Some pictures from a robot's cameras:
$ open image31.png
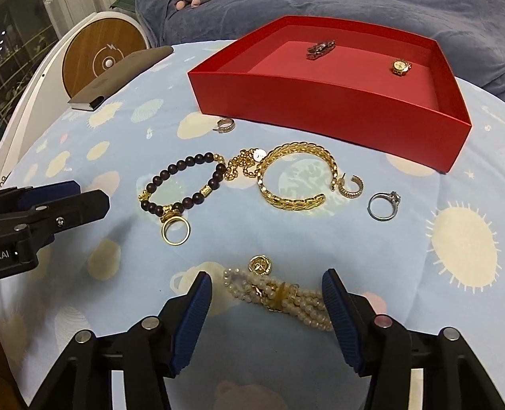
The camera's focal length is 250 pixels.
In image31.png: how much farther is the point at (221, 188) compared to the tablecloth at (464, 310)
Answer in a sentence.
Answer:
The gap is 8.4 cm.
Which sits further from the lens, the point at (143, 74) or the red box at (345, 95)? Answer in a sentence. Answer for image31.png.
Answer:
The farther one is the point at (143, 74).
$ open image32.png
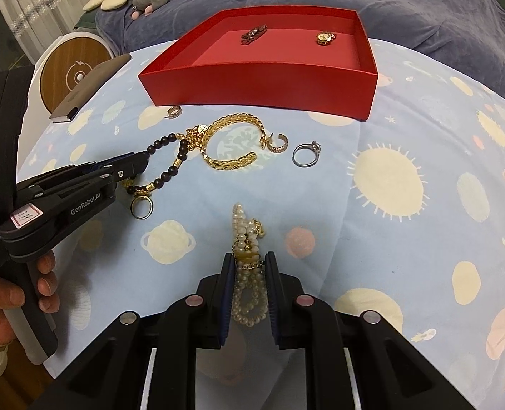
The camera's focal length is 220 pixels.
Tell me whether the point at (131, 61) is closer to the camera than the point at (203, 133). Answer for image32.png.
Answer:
no
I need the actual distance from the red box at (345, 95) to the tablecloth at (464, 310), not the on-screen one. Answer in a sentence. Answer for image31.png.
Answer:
It's about 16.1 cm.
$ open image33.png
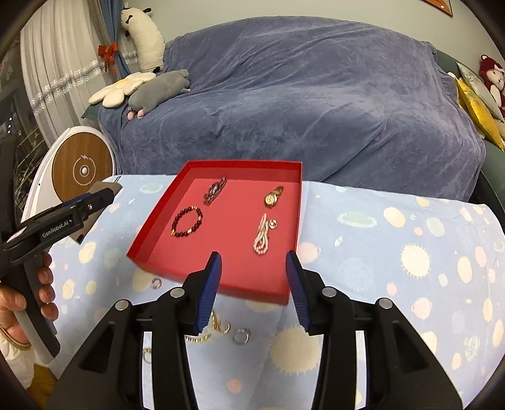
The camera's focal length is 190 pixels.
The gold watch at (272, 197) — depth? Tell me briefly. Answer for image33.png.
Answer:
33.6 cm.
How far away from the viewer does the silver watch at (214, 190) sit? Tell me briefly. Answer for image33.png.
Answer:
Roughly 37.3 cm.
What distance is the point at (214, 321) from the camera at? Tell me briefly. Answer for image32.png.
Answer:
7.1 cm.
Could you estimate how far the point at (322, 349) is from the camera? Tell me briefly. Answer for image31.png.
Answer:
Close to 10.5 cm.
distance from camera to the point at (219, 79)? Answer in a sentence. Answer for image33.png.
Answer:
I'd estimate 100.6 cm.
